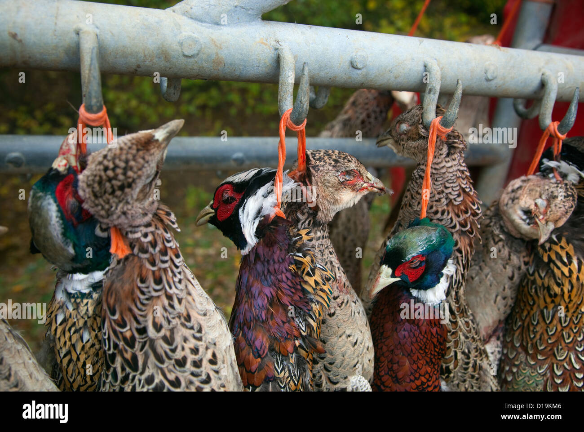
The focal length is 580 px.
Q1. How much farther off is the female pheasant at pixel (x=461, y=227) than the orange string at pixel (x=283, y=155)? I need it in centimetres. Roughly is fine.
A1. 14

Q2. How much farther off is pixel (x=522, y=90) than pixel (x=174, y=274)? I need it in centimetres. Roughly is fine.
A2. 9

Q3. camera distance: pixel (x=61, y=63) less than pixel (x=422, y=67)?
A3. yep

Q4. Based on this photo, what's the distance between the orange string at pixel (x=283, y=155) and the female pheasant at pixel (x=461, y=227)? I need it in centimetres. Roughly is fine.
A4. 23

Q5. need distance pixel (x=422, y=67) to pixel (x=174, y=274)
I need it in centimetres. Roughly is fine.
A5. 25

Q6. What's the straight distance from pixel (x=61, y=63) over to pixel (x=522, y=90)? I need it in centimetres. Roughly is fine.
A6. 38

